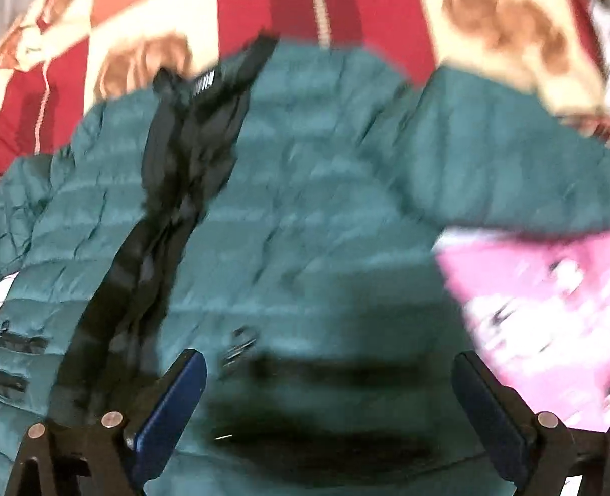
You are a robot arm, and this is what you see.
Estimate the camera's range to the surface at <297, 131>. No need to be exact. The depth of the surface at <297, 131> is 11 inches.
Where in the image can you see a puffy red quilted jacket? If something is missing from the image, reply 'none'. none
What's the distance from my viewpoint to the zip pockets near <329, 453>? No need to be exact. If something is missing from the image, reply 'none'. The scene depth at the zip pockets near <329, 453> is 5 inches.
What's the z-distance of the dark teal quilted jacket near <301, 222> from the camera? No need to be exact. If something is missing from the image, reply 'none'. By my estimate, the dark teal quilted jacket near <301, 222> is 10 inches from the camera.
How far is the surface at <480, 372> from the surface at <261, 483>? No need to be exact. From the surface at <480, 372> to the surface at <261, 483> it is 4 inches.
